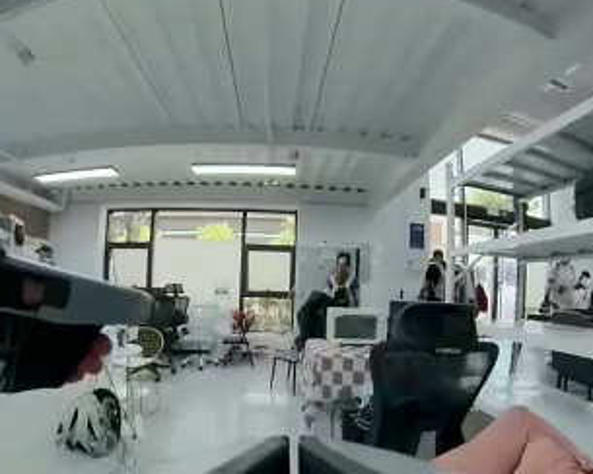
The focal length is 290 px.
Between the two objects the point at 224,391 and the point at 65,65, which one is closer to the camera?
the point at 65,65

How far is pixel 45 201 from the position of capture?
13.053 ft

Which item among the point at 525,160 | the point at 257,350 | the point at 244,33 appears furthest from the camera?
the point at 257,350

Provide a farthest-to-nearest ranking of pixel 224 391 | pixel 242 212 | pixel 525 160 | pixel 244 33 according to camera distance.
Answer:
pixel 242 212 > pixel 224 391 > pixel 244 33 > pixel 525 160

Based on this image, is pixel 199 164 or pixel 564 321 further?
pixel 199 164

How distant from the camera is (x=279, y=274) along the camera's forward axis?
490.6cm

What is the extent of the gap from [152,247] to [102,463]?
3.969 m

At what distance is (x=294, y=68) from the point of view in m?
2.180

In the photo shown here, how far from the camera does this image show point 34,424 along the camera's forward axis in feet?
4.852

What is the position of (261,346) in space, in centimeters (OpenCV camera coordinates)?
(-54.0, 166.0, 419.4)

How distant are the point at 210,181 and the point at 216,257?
1260 mm

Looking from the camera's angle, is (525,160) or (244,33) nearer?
(525,160)

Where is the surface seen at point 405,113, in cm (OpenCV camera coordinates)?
(101.3, -118.9, 265.2)

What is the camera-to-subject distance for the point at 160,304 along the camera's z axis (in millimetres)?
3556

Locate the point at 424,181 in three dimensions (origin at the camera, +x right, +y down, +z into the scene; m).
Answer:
(2.280, -1.041, 5.053)

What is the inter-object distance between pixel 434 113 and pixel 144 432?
3.687m

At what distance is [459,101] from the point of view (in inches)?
91.16

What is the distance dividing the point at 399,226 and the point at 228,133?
3204 mm

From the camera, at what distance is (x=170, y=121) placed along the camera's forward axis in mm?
2860

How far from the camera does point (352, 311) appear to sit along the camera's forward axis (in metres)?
2.046

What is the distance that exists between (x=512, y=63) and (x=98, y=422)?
360.5cm

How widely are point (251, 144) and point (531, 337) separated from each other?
2.846 meters

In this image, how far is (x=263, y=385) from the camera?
9.999ft
